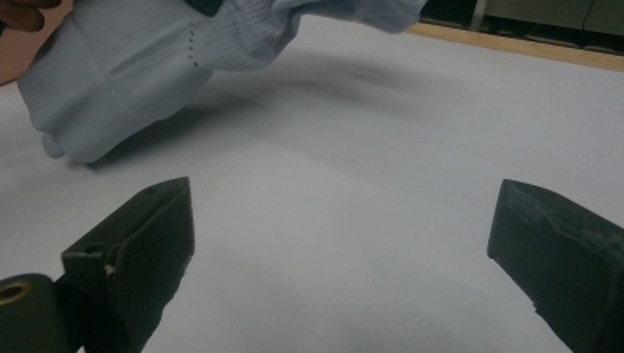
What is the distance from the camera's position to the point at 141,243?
66 millimetres

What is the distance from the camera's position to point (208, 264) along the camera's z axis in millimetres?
192

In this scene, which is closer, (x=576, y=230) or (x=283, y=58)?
(x=576, y=230)

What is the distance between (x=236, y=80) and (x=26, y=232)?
21.5cm

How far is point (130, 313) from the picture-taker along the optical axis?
6.3 centimetres

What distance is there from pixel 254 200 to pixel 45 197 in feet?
0.48

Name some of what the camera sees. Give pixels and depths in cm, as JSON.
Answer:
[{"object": "sock", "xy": [128, 74], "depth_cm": 22.0}]

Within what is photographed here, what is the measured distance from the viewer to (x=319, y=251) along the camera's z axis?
0.644ft

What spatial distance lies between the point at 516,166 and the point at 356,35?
26.0cm

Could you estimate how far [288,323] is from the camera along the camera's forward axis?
16.7 centimetres

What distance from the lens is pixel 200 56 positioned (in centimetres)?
22.9

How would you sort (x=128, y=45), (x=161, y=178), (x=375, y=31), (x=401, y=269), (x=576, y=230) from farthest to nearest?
(x=375, y=31) → (x=161, y=178) → (x=128, y=45) → (x=401, y=269) → (x=576, y=230)

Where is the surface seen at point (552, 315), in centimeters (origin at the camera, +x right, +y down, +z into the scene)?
(5.0, 2.9, 7.2)

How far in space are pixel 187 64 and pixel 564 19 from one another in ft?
5.46

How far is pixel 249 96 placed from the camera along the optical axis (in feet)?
1.06

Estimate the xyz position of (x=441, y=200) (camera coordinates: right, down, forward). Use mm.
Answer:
(82, 15, 222)

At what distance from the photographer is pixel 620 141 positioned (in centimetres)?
25.9

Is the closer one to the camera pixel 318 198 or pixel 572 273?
pixel 572 273
